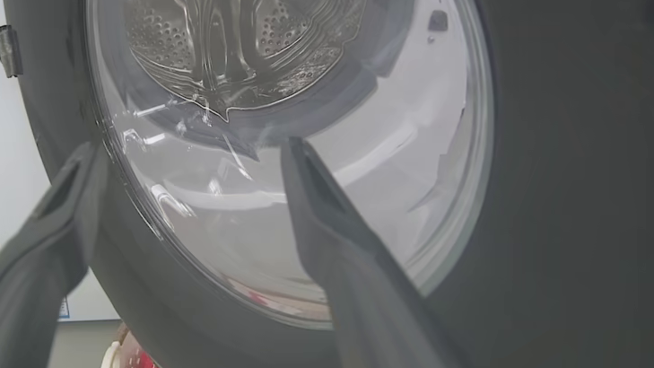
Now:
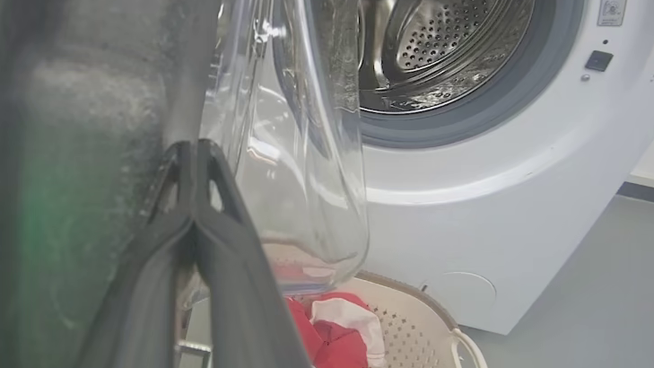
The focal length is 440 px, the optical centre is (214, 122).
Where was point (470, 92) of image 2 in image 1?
[330, 68]
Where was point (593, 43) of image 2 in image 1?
[431, 3]
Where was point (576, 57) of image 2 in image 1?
[419, 20]
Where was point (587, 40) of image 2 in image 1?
[425, 1]
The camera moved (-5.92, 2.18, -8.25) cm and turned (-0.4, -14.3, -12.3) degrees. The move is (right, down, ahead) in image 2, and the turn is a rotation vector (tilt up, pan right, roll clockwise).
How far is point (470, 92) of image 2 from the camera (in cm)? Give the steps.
Same point in image 1: (330, 68)
Lens distortion: small
Corrected for the turn = (330, 68) rotated by (0.4, 14.3, 12.3) degrees = (469, 100)
Shift in y = 100 - 92 = 8 px, too small to triangulate
Depth by eye ≈ 57.7 cm
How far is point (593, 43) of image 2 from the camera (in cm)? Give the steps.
Same point in image 1: (431, 3)
Lens distortion: too large to triangulate
Depth by eye ≈ 48.3 cm
